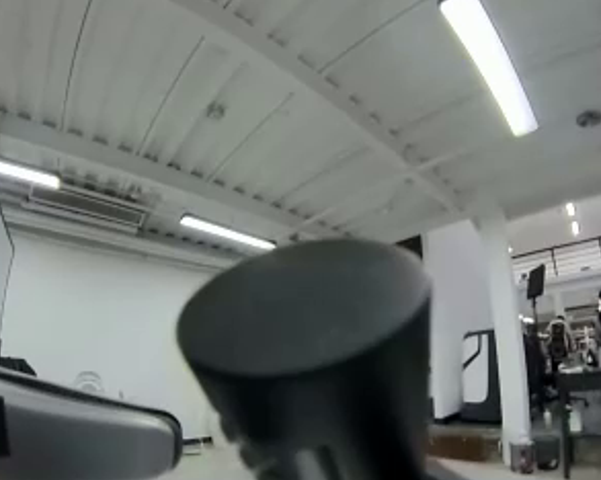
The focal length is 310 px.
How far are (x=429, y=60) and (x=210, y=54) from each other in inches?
55.92

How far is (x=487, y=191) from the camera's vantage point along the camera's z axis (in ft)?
9.786

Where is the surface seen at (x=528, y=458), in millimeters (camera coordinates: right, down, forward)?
(1855, 1810, 1701)

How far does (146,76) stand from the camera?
215.5 cm

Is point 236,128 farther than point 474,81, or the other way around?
point 236,128

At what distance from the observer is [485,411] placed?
8.432 feet

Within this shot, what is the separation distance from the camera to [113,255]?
409.6 cm

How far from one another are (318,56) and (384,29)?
450mm

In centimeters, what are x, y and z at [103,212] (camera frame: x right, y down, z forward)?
(-220.0, -36.5, 338.3)

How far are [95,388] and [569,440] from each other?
477.4 cm

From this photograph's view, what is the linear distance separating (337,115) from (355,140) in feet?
1.743

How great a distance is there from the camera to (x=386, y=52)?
1.870 metres

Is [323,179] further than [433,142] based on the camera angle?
Yes

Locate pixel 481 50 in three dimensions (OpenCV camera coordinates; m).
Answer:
(0.889, -1.068, 1.392)

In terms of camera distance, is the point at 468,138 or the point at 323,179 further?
the point at 323,179

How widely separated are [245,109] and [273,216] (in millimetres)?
1503

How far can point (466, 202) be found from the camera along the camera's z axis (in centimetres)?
315.7

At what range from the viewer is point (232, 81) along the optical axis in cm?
220.3

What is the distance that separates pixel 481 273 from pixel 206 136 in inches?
163.73

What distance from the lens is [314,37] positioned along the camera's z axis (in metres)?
1.848

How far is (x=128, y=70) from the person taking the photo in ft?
6.852
